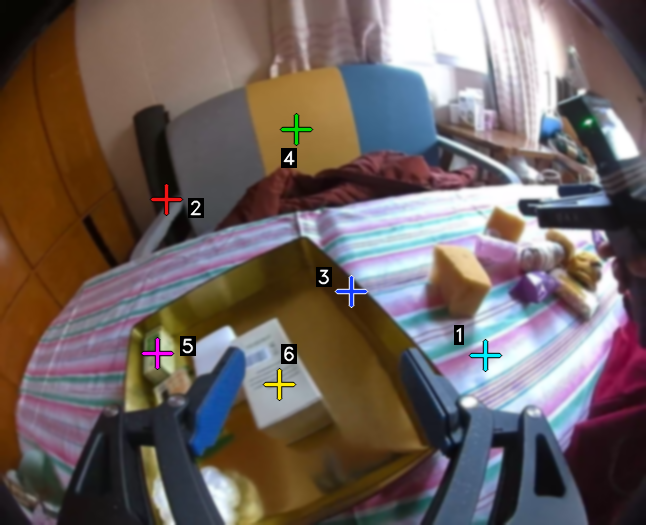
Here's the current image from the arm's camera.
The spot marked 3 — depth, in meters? About 0.262 metres.
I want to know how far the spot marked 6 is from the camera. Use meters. About 0.174 metres.
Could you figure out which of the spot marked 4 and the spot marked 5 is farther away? The spot marked 4.
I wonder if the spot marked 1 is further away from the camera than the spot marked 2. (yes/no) No.
